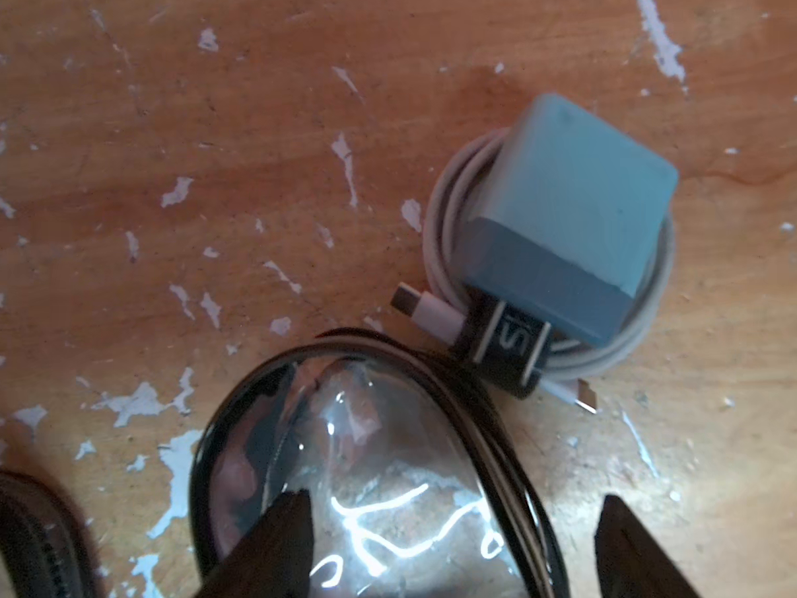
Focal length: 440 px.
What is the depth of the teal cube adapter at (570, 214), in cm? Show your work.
Actual size ~ 4.4 cm
Edge pixels: (522, 309), (614, 128)
Size in the image = sqrt((614 - 522)**2 + (309 - 128)**2) = 203 px
Distance = focal length * actual size / size in the image = 440 * 4.4 / 203 = 9.5 cm
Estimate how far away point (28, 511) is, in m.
0.127
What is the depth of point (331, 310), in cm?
13.4
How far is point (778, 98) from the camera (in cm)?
13.4
